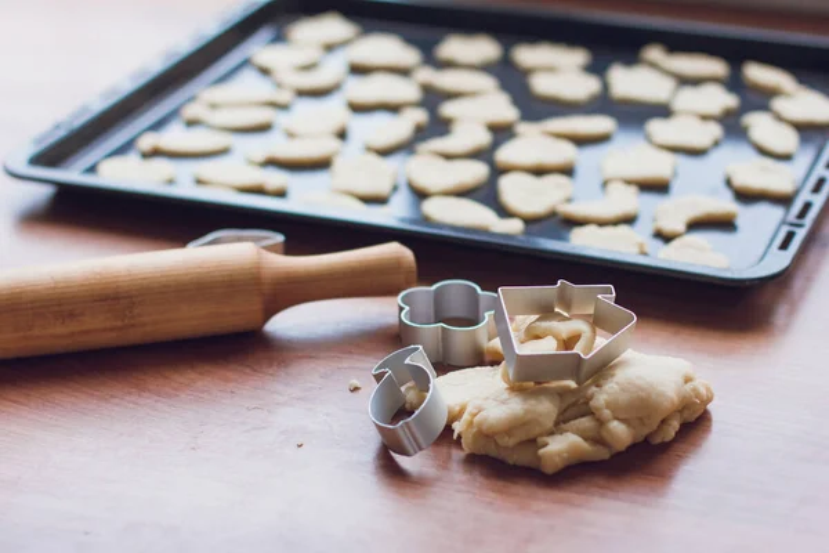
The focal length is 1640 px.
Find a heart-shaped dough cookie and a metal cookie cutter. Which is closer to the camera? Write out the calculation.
Heart-shaped dough cookie: pixel (445, 174), depth: about 84.7 cm
Metal cookie cutter: pixel (572, 307), depth: about 68.4 cm
Comparison: 68.4 < 84.7
Closer: metal cookie cutter
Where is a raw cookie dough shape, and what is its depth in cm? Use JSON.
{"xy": [467, 214], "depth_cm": 81.4}
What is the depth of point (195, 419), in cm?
66.8
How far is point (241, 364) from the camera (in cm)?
70.1
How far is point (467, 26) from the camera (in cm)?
105.3
